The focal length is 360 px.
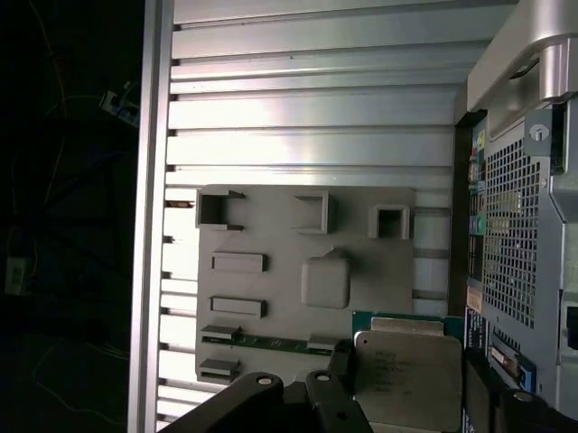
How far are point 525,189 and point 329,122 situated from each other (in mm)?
195

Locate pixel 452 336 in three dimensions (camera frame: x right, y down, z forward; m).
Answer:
(0.071, 0.049, 0.153)

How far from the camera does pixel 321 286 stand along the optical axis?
0.699 feet

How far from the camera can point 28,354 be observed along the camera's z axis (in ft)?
4.529

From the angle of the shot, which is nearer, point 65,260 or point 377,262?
point 377,262

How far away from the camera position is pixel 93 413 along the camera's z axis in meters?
1.317

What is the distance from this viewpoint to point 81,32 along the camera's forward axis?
132.2cm

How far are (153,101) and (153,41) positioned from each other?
0.220ft

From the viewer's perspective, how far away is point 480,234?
28.3 cm

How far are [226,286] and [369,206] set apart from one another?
0.545 feet

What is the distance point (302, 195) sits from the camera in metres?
0.329

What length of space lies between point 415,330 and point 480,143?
0.652 feet

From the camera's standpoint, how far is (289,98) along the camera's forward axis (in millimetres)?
365

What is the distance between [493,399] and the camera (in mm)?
115

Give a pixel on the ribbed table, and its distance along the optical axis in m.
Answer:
(307, 109), 0.361 m

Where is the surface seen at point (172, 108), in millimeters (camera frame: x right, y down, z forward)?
(-126, -127, 394)

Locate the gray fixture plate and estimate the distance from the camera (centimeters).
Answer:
(271,234), 36.2 centimeters

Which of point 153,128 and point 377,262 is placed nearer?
point 377,262

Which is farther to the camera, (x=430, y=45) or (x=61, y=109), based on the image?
(x=61, y=109)
